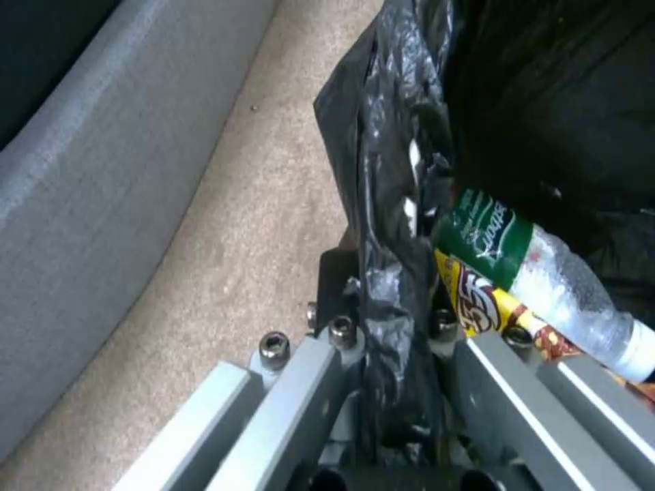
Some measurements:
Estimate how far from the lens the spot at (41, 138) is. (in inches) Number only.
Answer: 12.0
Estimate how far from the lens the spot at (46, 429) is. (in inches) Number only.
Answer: 15.6
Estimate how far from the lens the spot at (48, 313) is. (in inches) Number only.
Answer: 13.4
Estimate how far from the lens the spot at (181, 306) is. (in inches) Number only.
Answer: 17.0
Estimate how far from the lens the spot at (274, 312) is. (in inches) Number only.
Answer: 16.1
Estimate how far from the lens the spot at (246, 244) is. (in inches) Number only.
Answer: 17.6
